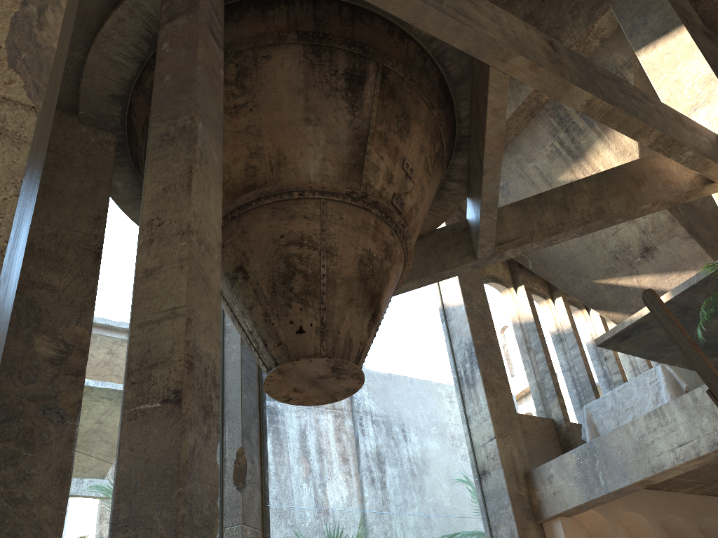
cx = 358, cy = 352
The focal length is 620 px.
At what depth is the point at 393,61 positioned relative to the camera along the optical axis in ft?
17.1

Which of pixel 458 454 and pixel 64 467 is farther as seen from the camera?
pixel 458 454

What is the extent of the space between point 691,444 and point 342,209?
4764 mm

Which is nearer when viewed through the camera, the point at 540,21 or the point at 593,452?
the point at 593,452

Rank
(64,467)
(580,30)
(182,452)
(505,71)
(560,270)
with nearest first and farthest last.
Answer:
(182,452)
(64,467)
(505,71)
(580,30)
(560,270)

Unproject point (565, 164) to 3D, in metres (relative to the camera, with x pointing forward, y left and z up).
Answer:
(10.01, -3.35, 3.06)

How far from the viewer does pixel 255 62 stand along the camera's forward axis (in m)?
4.91

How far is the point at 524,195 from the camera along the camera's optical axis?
10.6 metres

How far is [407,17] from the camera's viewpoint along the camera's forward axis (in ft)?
14.9

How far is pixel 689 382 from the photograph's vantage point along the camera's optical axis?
26.6 ft

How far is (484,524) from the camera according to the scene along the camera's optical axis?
42444 millimetres

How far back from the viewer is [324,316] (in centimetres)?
478

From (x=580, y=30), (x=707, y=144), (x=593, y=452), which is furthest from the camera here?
(x=580, y=30)

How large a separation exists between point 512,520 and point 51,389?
6166mm

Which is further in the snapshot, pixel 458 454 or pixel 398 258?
pixel 458 454

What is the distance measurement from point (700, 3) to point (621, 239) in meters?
3.37

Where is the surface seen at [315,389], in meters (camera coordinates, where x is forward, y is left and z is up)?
(5.11, 0.36, -0.31)

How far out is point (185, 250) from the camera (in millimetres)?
2988

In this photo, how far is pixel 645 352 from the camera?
10.7 m

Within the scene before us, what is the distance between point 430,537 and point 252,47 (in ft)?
161

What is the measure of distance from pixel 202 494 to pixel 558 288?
10.3 m

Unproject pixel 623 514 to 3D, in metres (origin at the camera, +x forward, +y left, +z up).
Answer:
(9.24, -3.97, -2.44)

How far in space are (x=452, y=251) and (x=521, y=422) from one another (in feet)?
11.4
